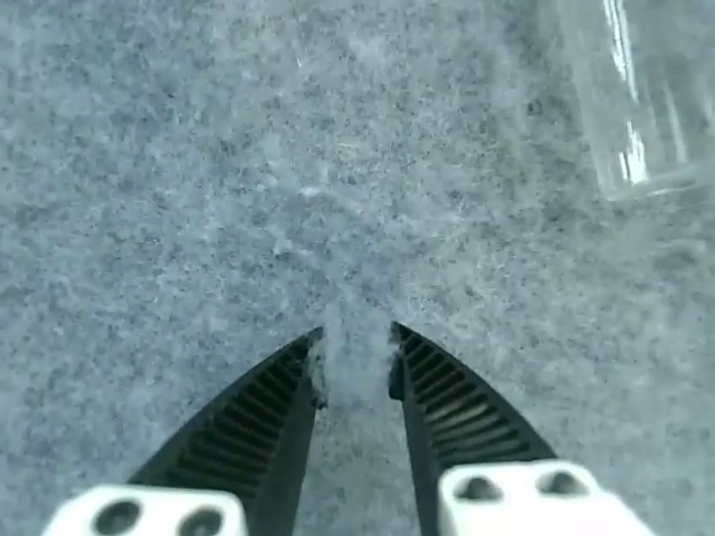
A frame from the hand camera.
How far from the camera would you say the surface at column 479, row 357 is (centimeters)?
14 cm
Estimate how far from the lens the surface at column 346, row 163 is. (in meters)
0.14 m
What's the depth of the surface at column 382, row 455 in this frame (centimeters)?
14 cm
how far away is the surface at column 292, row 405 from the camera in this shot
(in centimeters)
10 cm
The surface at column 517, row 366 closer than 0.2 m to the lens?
yes
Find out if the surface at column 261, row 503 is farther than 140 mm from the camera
no
